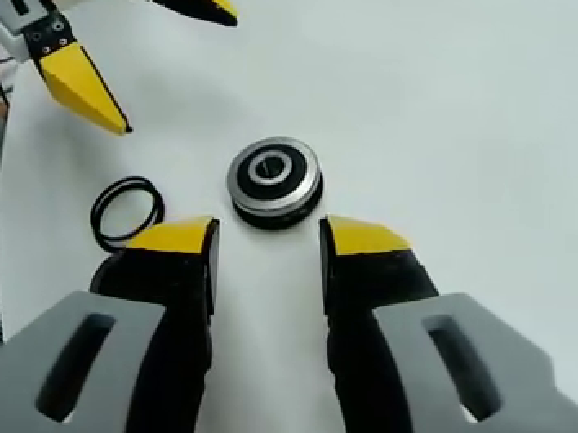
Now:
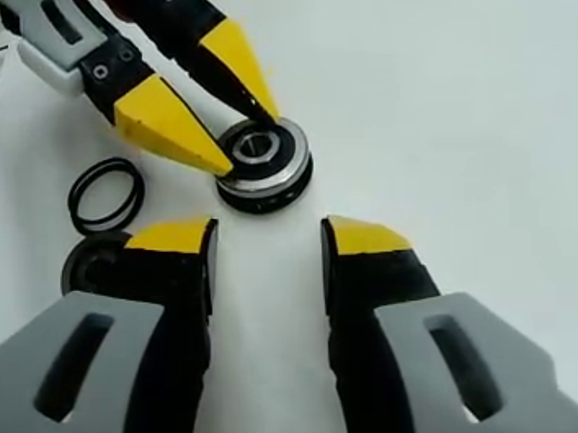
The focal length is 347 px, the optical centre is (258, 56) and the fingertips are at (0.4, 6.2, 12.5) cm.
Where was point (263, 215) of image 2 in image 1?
[276, 231]
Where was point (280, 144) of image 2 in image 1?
[292, 166]
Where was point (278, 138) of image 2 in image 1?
[290, 159]
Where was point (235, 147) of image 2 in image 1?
[250, 168]
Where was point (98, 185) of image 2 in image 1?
[119, 202]
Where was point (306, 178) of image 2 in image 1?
[317, 196]
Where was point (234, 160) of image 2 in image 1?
[249, 181]
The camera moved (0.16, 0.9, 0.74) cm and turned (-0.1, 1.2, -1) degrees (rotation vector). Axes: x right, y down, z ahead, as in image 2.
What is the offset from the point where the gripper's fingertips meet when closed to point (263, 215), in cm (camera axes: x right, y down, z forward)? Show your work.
Same point in image 1: (276, 231)
Lens distortion: too large to triangulate
Estimated depth ≈ 12.9 cm
Right of the camera ≈ 0.2 cm
Down from the camera ≈ 6.4 cm
From the fingertips = (right, down, depth) - fingertips = (0.2, 6.4, 12.9) - (0.4, 6.2, 12.5) = (-0.2, 0.2, 0.4) cm
Would closing now pinch that exact spot? yes
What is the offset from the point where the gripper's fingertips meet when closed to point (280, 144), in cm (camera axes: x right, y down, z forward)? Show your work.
Same point in image 1: (292, 166)
Lens distortion: too large to triangulate
Estimated depth ≈ 13.5 cm
Right of the camera = (x - centre x) · depth / focal length = (280 - 258) · 13.5 / 347 = 0.9 cm
Down from the camera = (y - centre y) · depth / focal length = (144 - 56) · 13.5 / 347 = 3.4 cm
From the fingertips = (right, down, depth) - fingertips = (0.9, 3.4, 13.5) - (0.4, 6.2, 12.5) = (0.5, -2.8, 1.0) cm
Would closing now pinch that exact spot? no
